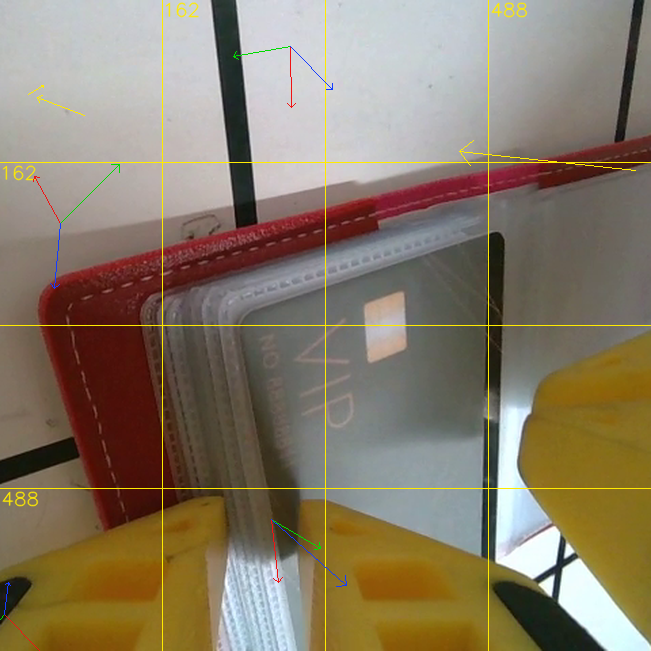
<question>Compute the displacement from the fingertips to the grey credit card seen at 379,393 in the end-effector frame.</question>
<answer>2.1 cm to the right; 1.9 cm up; 1.3 cm forward.</answer>
